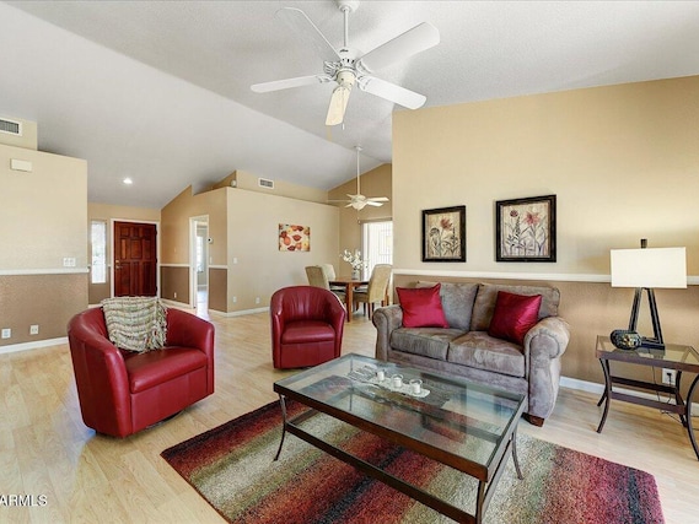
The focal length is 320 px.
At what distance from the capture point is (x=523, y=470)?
5.94 ft

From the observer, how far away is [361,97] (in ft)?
13.0

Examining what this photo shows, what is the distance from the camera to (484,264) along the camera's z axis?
11.2 ft

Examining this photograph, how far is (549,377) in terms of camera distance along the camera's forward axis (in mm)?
2273

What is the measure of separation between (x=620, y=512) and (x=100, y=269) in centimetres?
871

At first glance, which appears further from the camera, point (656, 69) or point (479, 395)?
point (656, 69)

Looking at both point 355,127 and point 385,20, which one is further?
point 355,127

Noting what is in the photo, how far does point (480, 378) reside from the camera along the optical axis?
250 centimetres

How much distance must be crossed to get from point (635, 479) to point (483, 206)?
244 centimetres

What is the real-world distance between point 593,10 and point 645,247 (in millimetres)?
1711

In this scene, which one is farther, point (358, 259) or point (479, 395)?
point (358, 259)

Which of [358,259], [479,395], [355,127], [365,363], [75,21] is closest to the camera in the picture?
[479,395]

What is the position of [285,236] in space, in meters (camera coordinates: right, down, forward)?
(-1.43, -0.58, 7.15)

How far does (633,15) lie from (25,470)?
4.63 m

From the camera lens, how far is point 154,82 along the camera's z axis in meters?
4.00

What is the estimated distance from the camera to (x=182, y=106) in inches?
176

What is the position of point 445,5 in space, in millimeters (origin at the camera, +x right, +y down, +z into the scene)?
(671, -1796, 2231)

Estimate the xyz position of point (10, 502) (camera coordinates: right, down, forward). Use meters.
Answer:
(-1.66, 1.18, 1.57)

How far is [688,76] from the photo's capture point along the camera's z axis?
247 cm

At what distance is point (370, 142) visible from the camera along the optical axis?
228 inches

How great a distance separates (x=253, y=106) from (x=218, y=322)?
366 cm

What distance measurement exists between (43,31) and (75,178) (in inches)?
73.9

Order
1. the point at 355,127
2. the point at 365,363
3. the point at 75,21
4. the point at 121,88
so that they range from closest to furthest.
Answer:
the point at 365,363, the point at 75,21, the point at 121,88, the point at 355,127
